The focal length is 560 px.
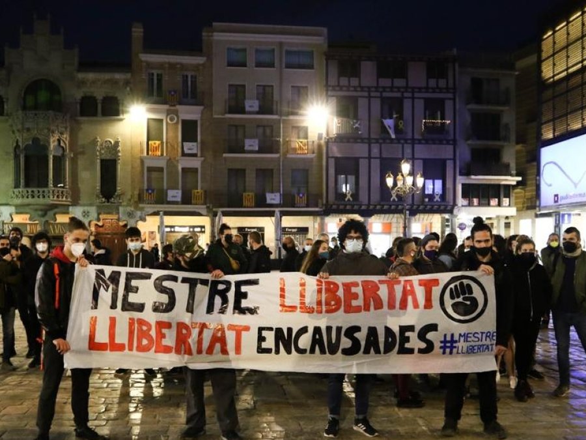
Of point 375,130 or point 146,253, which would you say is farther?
point 375,130

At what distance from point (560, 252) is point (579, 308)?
2.47 feet

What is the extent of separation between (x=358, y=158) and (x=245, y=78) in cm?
950

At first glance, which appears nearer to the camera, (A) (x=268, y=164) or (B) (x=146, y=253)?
(B) (x=146, y=253)

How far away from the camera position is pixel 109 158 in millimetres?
36803

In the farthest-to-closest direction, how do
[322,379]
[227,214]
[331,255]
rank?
[227,214] > [331,255] > [322,379]

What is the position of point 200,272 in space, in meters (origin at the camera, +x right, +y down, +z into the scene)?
(-1.00, 0.57, 6.04)

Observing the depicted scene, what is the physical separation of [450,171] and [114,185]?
907 inches

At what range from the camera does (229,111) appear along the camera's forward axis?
38105 mm

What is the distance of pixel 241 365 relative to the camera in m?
5.88

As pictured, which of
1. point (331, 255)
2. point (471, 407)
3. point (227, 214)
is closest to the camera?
point (471, 407)

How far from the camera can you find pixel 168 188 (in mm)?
37605

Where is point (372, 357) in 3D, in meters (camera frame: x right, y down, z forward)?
(0.84, 1.47, 6.02)

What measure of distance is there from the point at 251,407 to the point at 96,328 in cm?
207

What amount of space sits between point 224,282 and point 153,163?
1293 inches

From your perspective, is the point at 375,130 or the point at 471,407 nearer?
the point at 471,407

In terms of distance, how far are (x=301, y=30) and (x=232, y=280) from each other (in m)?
35.2

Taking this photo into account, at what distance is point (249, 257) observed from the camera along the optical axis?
11.4 m

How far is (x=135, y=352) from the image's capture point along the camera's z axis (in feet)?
19.5

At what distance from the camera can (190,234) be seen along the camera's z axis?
6.27 m

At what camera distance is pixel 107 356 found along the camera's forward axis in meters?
5.82

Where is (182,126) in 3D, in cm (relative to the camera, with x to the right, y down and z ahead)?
(-752, -638, 3801)

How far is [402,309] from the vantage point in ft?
20.2
